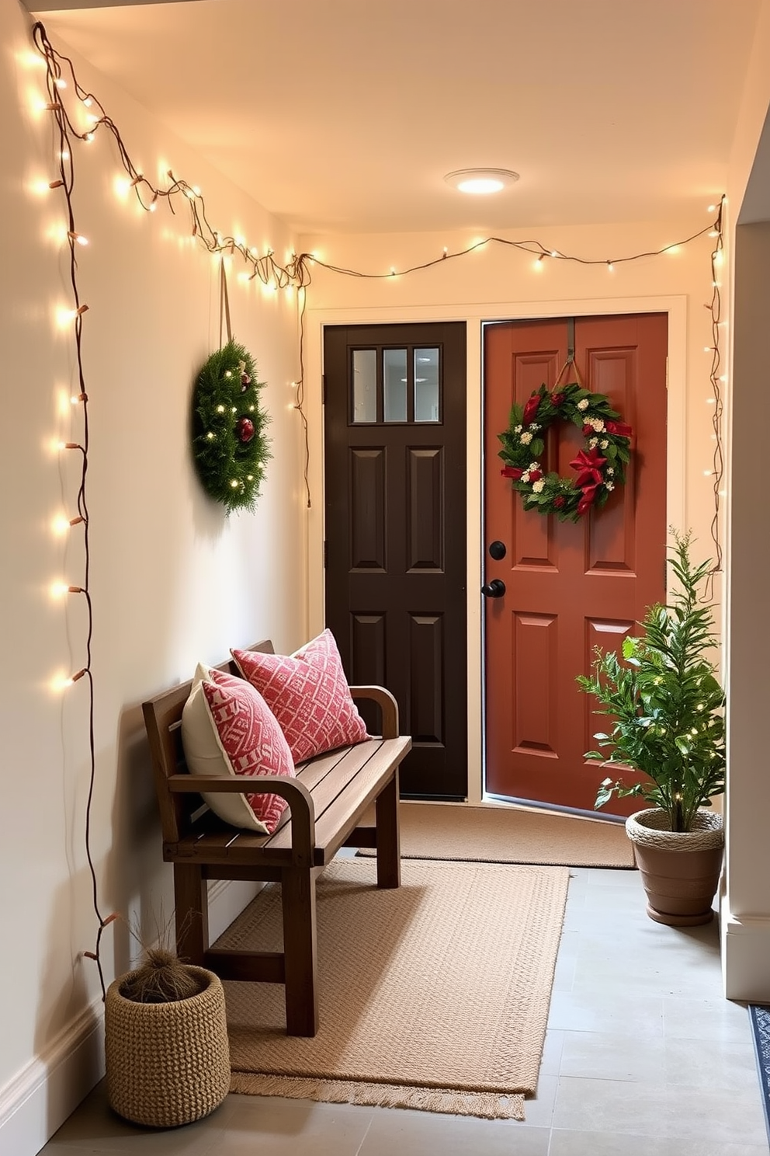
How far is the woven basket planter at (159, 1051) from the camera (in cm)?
248.6
